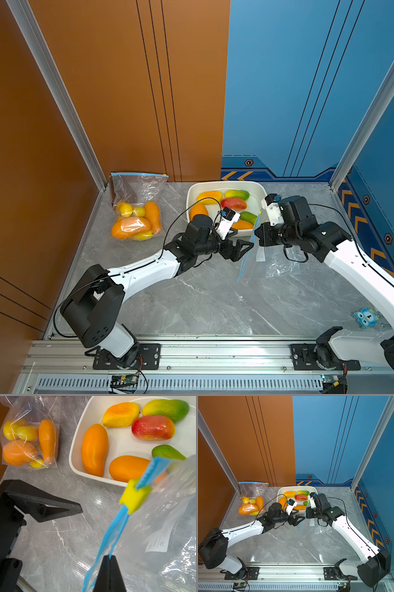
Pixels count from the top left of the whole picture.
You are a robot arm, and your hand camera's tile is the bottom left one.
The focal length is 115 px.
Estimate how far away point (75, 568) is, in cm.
33.5
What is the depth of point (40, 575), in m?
0.367
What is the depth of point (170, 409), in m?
0.311
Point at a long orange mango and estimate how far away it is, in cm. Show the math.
Position in the image: (94, 449)
Edge pixels: (82, 447), (107, 452)
Size in pixels = sqrt((107 - 82)**2 + (452 - 447)**2) = 25 px
Actual size ~ 8.0 cm
Depth = focal length * actual size / size in pixels = 115 * 8.0 / 25 = 36.8 cm
